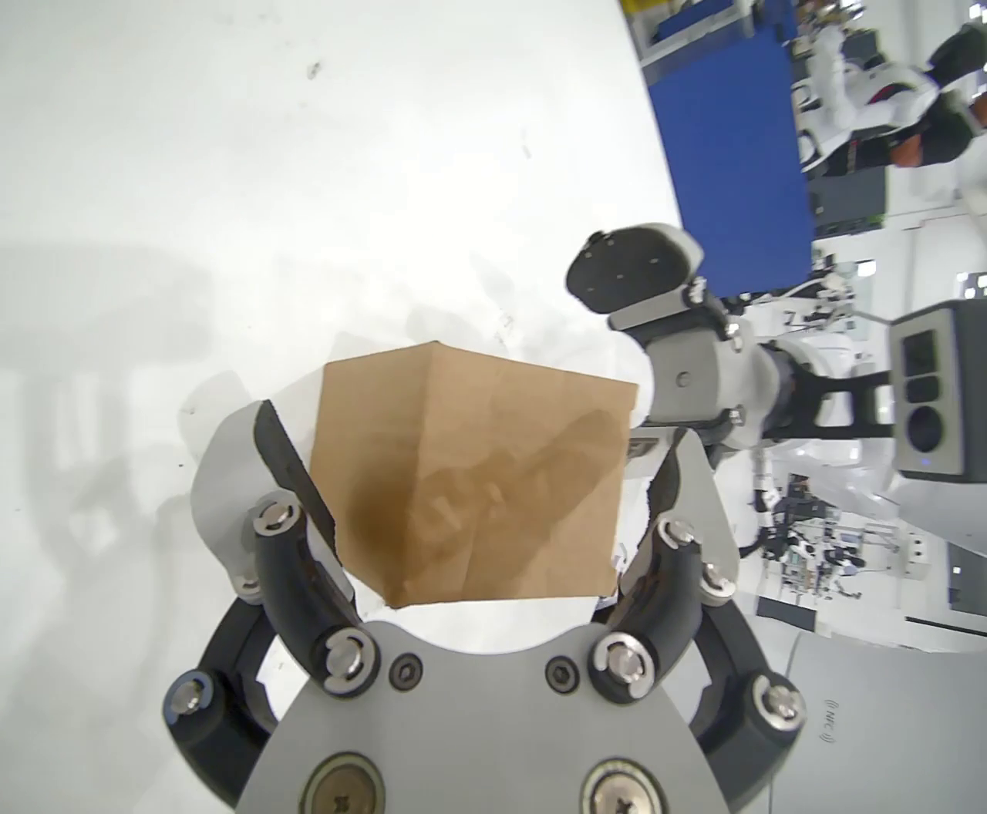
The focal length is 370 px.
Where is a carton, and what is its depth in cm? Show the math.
Location: (469, 493)
Endpoints: (453, 601), (480, 354)
Size in the image = sqrt((480 - 453)**2 + (601 - 354)**2) = 248 px
Physical size ~ 7.8 cm
Distance from the camera = focal length * physical size / size in the image = 370 * 7.8 / 248 = 11.6 cm
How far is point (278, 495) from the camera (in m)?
0.080
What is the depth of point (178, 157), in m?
0.127
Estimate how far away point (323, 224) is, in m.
0.166
